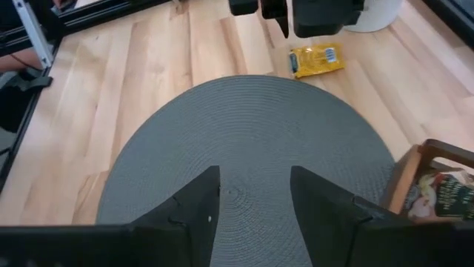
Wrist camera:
Quick one: depth of the yellow tea packet?
=> 357 mm
If I drew a straight line from the yellow tea packet at <316, 59> to the white pot at <379, 14>, how long would it be?
=> 106 mm
How far away from the viewer does the white pot sit?
=> 340 mm
